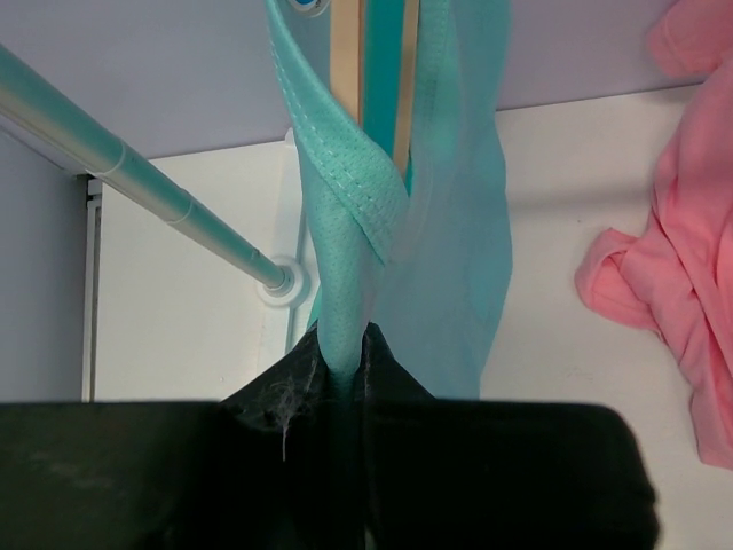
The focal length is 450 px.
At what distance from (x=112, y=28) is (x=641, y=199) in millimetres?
546

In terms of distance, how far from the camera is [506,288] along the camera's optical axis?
485 mm

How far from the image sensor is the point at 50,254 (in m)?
0.549

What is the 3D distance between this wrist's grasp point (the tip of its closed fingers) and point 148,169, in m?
0.154

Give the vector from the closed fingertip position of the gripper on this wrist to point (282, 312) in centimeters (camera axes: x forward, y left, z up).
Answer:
(34.8, 8.7, -2.0)

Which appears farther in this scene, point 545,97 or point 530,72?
point 545,97

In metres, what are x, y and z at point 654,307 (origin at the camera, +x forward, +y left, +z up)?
(0.448, -0.289, -0.029)

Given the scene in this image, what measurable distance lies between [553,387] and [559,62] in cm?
33.9

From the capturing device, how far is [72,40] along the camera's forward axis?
15.20 inches

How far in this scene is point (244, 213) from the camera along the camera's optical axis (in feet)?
1.778

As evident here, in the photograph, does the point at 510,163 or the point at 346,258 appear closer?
the point at 346,258

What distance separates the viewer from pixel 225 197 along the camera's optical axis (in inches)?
21.65

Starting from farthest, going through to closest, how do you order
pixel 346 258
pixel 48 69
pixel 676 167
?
pixel 676 167 > pixel 48 69 > pixel 346 258

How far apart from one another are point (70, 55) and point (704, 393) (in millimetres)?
666

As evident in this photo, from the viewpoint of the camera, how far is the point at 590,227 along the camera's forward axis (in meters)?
0.493

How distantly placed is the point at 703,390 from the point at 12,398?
702 millimetres

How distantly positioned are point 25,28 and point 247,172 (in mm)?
240

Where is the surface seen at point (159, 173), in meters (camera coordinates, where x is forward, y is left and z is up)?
(0.243, 0.113, 0.057)

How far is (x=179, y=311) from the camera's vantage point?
0.529 meters

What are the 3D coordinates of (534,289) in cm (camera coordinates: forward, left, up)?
(48.8, -18.2, -1.1)

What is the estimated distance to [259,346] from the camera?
505 millimetres

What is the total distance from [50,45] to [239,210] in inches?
9.12

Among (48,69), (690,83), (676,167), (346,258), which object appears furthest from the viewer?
(690,83)

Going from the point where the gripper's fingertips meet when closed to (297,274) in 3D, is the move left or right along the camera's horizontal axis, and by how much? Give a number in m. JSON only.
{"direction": "left", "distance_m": 0.070}

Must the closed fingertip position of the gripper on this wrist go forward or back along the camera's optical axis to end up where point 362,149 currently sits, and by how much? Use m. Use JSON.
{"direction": "back", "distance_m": 0.053}

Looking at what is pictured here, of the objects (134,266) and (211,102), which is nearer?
(211,102)

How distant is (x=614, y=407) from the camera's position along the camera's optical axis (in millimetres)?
457
